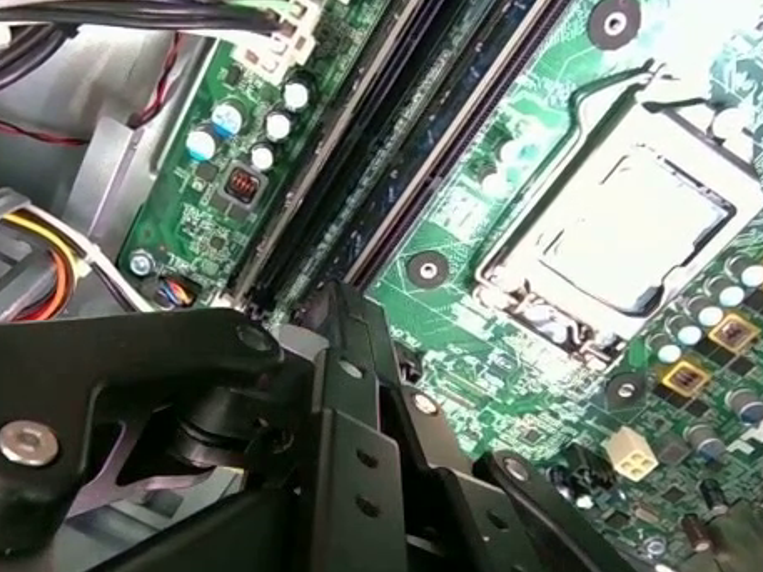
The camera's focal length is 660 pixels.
How far should the jaws open to grab the processor socket? Tell me briefly. The true width of the processor socket is 2.0 in.
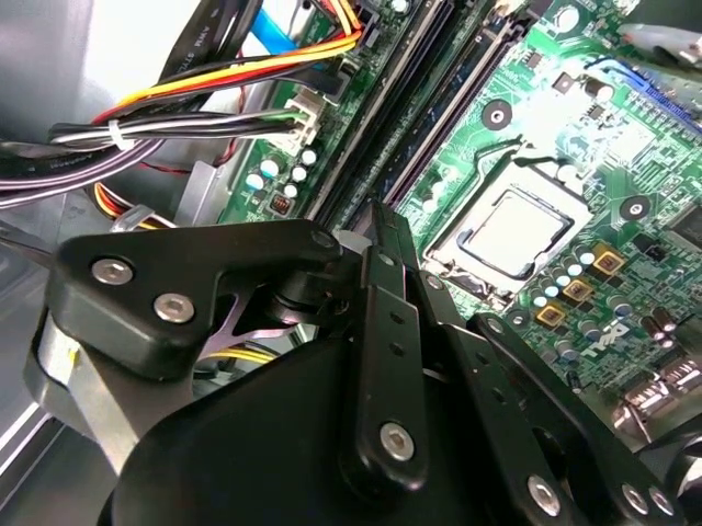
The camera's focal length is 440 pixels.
How far should the jaws open to grab the cpu socket? Tell me briefly. The true width of the cpu socket is 2.6 in.
